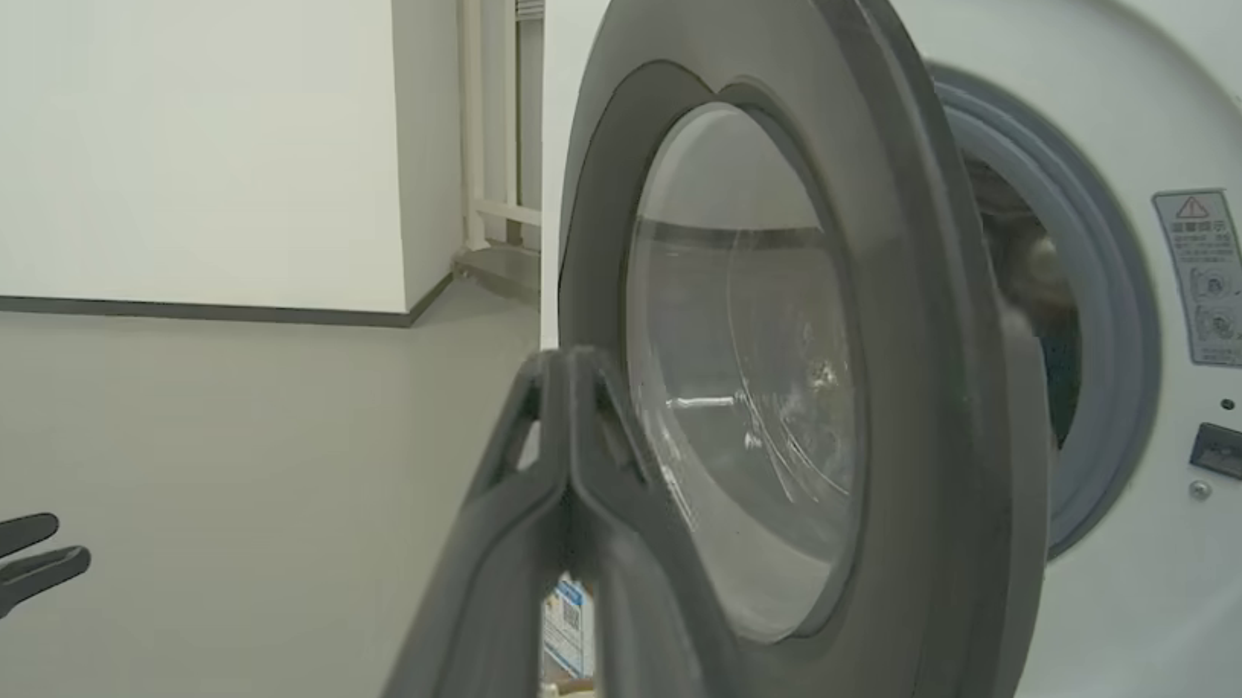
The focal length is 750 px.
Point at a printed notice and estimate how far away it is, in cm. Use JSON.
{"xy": [1197, 223], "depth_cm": 30.7}
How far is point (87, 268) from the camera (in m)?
1.726
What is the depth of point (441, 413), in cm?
130.3
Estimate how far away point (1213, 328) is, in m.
0.308
